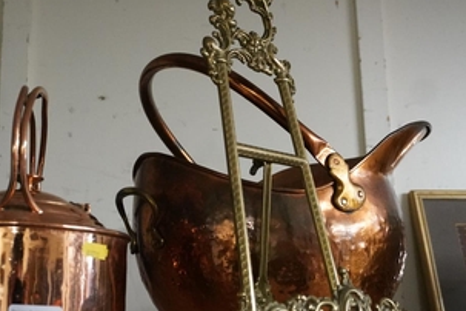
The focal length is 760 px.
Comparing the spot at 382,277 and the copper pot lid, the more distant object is the spot at 382,277.
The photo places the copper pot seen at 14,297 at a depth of 60.3 centimetres.
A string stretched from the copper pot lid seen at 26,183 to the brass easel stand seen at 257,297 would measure 21.9 centimetres.
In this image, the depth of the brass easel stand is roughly 64.9 centimetres.
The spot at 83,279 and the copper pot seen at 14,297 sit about 6.1 centimetres from each other.
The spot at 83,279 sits 63.4 centimetres from the camera.
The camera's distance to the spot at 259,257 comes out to 70.9 centimetres.
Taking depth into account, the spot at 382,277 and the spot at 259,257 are 13.2 centimetres apart.
